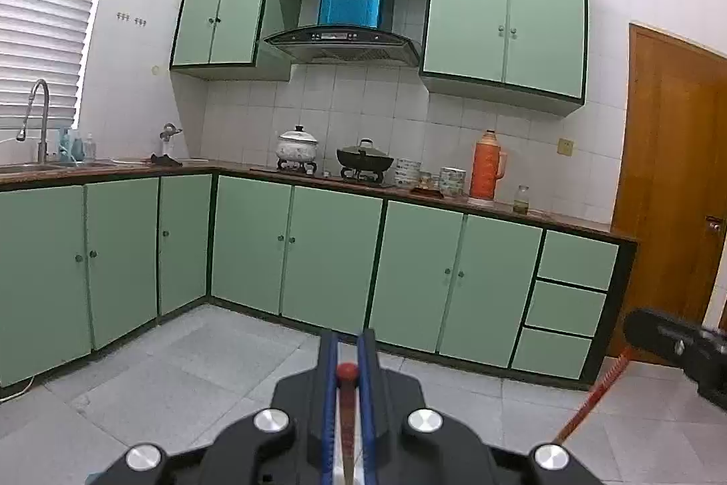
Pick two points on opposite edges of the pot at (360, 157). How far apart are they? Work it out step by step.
Real size: about 28.7 cm
Edges: (337, 151), (393, 159)
Size in the image = sqrt((393 - 337)^2 + (159 - 151)^2) = 57 px
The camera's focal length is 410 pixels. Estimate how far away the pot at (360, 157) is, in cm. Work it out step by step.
Distance from the camera = focal length * real size / size in the image = 410 * 28.7 / 57 = 206.4 cm
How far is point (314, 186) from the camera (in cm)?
195.2
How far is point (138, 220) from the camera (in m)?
1.623
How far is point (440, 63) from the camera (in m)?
1.755
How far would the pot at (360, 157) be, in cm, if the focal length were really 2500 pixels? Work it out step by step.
Distance from the camera = focal length * real size / size in the image = 2500 * 28.7 / 57 = 1258.8 cm
